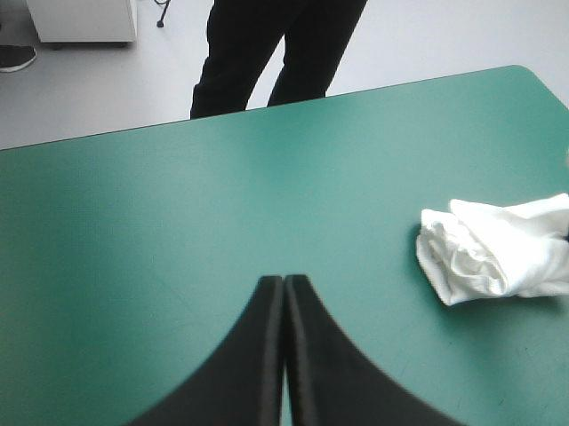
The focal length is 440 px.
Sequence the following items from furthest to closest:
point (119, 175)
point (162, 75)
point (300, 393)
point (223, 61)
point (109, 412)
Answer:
1. point (162, 75)
2. point (223, 61)
3. point (119, 175)
4. point (109, 412)
5. point (300, 393)

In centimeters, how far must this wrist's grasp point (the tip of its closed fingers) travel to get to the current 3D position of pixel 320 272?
46.1

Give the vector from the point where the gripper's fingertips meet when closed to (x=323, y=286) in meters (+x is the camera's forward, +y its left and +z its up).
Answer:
(0.441, -0.052, -0.090)

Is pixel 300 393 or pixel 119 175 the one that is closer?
pixel 300 393

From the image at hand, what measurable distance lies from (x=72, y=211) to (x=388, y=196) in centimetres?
44.2

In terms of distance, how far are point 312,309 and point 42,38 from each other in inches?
83.90

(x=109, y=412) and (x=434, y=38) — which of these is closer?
(x=109, y=412)

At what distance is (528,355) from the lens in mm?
542

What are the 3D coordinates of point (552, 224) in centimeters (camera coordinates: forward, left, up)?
(58.3, -35.6, -4.5)

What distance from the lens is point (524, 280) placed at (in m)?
0.53

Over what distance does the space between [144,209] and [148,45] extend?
1593mm

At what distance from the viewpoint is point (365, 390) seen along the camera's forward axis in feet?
0.22

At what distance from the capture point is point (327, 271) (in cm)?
57.4

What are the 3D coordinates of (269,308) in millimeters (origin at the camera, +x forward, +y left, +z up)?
(96, 2, -26)

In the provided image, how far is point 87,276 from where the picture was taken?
21.07 inches

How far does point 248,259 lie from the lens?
0.57 meters

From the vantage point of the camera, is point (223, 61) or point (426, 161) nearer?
point (426, 161)

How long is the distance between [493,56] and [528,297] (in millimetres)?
1911

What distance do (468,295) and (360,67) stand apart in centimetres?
159.9

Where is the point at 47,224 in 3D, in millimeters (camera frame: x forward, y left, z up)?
(569, 299, -44)

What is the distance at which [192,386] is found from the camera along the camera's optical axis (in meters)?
0.07

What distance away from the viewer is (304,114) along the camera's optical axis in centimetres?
73.8

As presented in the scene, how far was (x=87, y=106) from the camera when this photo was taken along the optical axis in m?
1.73

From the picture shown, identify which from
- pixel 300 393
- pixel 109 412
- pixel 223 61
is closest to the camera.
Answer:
pixel 300 393

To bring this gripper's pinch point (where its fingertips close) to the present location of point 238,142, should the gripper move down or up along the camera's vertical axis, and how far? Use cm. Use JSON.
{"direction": "up", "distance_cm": 10.8}

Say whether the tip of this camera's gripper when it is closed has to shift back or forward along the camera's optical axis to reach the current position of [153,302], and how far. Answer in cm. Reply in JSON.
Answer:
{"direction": "forward", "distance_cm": 40.5}

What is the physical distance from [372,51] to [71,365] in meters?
1.92
